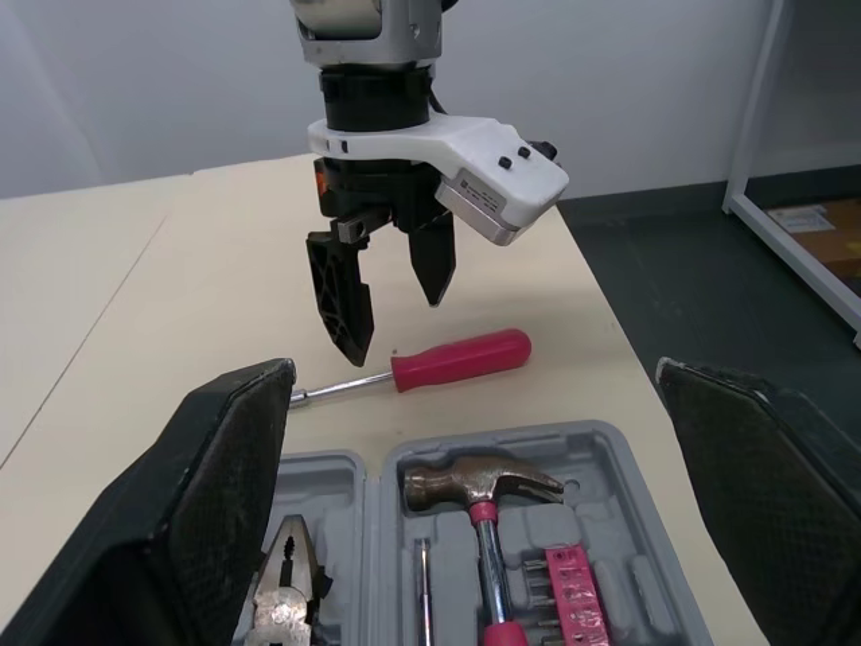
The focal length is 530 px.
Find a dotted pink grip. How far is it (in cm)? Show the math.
Location: (575, 592)
Edge pixels: (556, 602), (597, 592)
Apparent span = sqrt((597 - 556)**2 + (602 - 592)**2) = 42 px
Real span ~ 1.6 cm
Distance from the camera = focal length * real span / apparent span = 530 * 1.6 / 42 = 20.2 cm
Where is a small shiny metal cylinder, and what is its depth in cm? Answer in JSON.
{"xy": [491, 568], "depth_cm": 21.7}
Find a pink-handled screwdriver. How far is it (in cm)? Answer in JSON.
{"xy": [501, 350], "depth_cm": 31.8}
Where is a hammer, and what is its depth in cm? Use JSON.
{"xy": [474, 481], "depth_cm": 24.8}
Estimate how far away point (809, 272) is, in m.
1.354
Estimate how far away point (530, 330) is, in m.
0.351
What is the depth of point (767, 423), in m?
0.071
